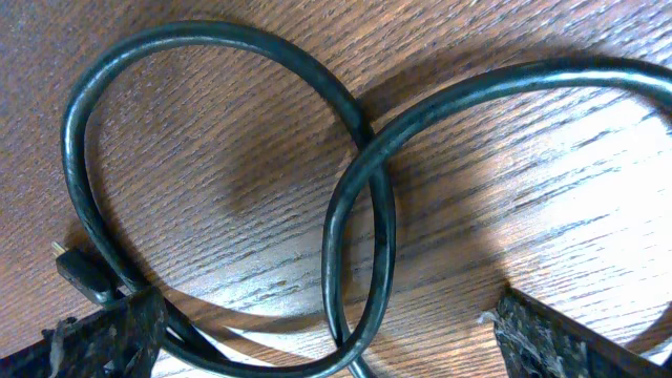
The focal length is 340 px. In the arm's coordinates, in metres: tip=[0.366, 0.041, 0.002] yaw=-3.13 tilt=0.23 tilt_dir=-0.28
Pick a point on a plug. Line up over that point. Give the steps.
Plug: at (82, 271)
Going straight down, the gripper lands at: (339, 292)
Error right in the image: about -0.095 m
Error up in the image: about -0.007 m, ignoring height (the point only appears above the landing spot because of the viewpoint)
Image right, in the arm's axes = (cos(yaw), sin(yaw)) = (cos(-3.13), sin(-3.13)) = (-1.000, -0.012)
Image up, in the arm's axes = (-sin(yaw), cos(yaw)) = (0.012, -1.000)
Move = error right * image right + error up * image up = -0.095 * (-1.000, -0.012) + (-0.007) * (0.012, -1.000) = (0.095, 0.008) m
Goal = tip + move = (0.366, 0.041) + (0.095, 0.008) = (0.461, 0.049) m
Distance to move = sqrt(0.095^2 + 0.008^2) = 0.095 m
Already lined up (within 0.02 m)? 0.095 >= 0.02, so no
